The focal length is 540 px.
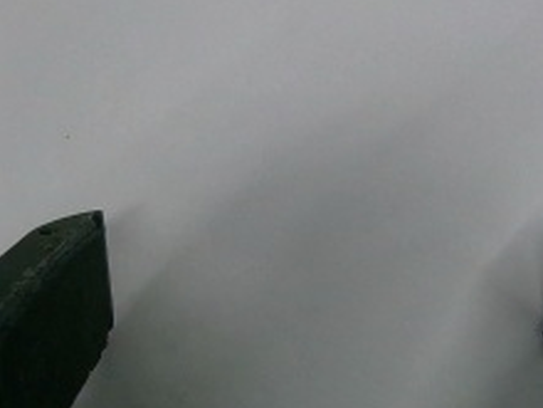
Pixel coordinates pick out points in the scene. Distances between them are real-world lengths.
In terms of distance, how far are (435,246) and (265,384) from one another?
44 millimetres

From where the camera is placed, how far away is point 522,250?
0.353 ft

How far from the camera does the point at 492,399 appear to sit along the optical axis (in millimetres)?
97

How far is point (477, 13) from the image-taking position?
13.2 centimetres

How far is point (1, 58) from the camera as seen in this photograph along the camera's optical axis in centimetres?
13.5

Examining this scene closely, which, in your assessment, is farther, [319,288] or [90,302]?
[319,288]

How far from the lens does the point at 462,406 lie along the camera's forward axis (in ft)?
0.318

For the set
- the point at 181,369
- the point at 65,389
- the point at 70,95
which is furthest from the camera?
the point at 70,95

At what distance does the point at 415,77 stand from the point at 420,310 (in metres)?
0.055

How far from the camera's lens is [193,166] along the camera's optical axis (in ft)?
0.393

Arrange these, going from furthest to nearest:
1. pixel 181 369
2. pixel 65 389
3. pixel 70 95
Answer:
1. pixel 70 95
2. pixel 181 369
3. pixel 65 389

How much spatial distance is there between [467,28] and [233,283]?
0.084m

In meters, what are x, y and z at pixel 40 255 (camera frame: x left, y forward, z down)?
(0.032, 0.075, 0.007)

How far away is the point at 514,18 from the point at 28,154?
4.76 inches

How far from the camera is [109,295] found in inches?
4.07

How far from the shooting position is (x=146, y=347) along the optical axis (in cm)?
10.5

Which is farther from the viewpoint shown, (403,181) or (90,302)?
(403,181)

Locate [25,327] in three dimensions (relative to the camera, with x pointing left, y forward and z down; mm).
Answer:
(30, 66, 15)

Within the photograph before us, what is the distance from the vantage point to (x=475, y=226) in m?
0.110

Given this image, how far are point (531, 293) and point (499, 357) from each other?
0.048 feet

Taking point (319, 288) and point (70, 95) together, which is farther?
point (70, 95)

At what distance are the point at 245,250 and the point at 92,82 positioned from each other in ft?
0.188

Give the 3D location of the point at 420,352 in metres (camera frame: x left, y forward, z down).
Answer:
(-0.029, 0.101, 0.028)
